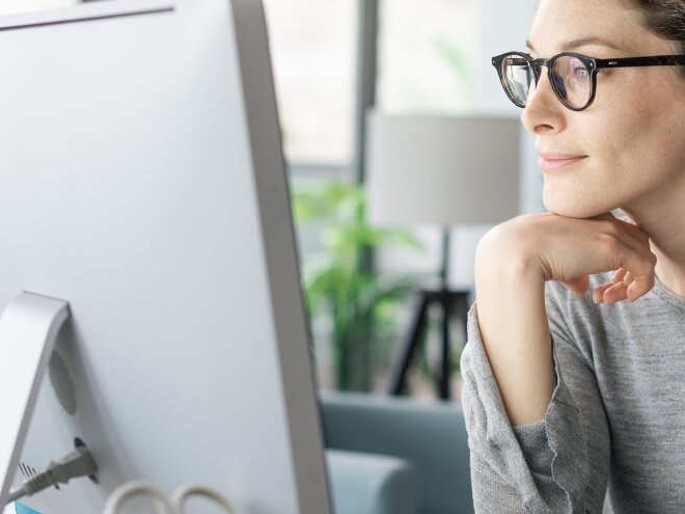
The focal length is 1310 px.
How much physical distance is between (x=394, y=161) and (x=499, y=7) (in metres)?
1.98

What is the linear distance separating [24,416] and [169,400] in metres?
0.13

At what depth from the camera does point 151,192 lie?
801mm

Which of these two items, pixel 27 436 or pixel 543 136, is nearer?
pixel 27 436

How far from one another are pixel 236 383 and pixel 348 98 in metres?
4.68

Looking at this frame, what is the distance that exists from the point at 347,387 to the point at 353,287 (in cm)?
43

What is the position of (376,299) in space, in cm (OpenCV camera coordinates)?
(13, 16, 509)

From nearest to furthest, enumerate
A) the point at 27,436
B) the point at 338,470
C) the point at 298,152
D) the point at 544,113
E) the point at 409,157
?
the point at 27,436 → the point at 544,113 → the point at 338,470 → the point at 409,157 → the point at 298,152

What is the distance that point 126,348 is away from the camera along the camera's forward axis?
87 centimetres

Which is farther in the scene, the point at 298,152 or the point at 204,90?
the point at 298,152

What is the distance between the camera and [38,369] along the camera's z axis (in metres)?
0.91

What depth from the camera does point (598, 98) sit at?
130 centimetres

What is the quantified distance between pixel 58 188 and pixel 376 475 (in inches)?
62.9

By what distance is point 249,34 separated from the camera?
0.73 m

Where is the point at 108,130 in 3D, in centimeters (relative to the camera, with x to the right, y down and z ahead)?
(-15, -8, 83)

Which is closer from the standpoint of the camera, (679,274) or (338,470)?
(679,274)

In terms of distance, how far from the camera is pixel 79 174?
2.87 feet

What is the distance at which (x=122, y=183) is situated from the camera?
0.83 meters

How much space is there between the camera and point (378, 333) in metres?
5.32

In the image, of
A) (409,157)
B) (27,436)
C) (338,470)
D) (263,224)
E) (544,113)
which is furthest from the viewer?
(409,157)

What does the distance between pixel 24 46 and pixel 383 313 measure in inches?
176

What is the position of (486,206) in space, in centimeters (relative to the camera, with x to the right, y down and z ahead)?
(41, -14, 371)

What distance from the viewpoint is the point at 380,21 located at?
5387 millimetres
